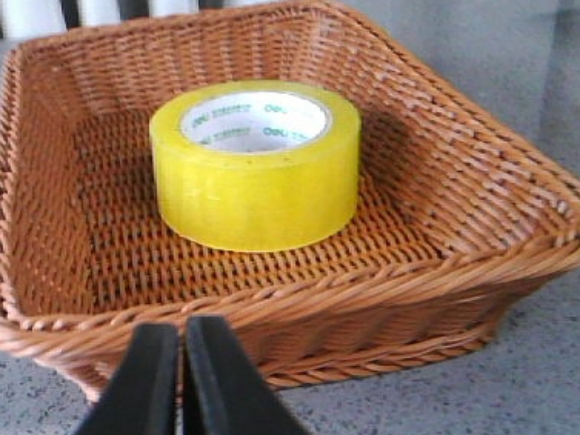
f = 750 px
Prompt: Judging by the image, how wide do you think the tape at (254,156) is in meters?
Response: 0.103

Prompt: Calculate the distance from the brown basket at (470,219) to the tape at (254,156). I need it in meters.
Response: 0.104

Prompt: How much distance separates the camera from the tape at (254,156) in meters?
Response: 0.362

Prompt: What's the range from the camera to the brown basket at (470,219) in meters?
Response: 0.354

